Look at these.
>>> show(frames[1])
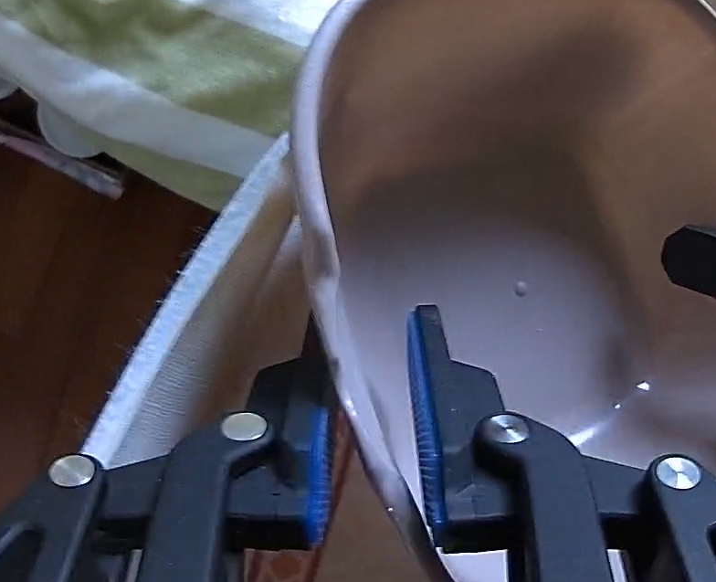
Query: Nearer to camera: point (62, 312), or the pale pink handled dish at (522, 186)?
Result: the pale pink handled dish at (522, 186)
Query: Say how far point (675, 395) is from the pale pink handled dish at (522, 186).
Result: 8.5 cm
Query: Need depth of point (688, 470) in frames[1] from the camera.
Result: 6.8 cm
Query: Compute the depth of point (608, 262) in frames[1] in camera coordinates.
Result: 16.9 cm
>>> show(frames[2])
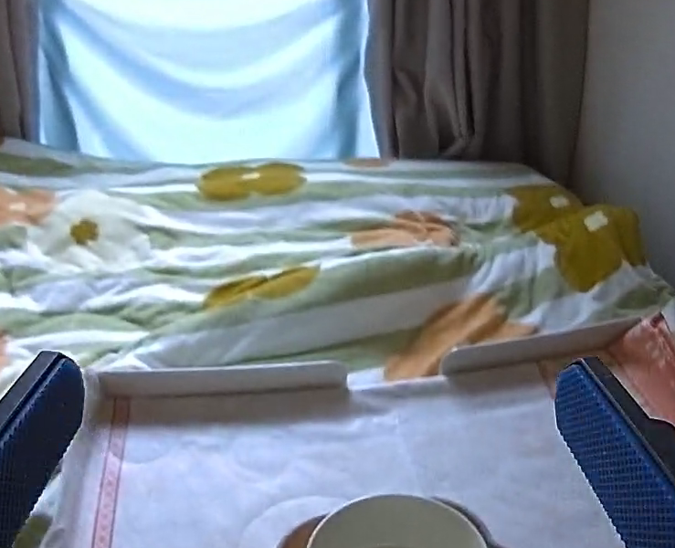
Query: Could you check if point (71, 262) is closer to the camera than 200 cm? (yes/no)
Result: yes
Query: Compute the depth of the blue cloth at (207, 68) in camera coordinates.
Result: 154.3 cm
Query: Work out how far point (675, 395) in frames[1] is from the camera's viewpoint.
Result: 15.9 cm
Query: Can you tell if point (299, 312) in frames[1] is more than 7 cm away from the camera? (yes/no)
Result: yes
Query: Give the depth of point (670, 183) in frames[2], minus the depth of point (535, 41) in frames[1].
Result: 101.4 cm
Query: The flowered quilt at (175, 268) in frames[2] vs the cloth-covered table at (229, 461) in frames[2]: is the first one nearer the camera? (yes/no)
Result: no
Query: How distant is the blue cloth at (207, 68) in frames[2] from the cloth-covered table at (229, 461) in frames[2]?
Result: 133.2 cm
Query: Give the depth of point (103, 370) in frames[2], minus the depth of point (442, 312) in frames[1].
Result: 36.9 cm
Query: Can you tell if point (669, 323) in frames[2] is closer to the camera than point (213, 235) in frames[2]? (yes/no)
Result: yes
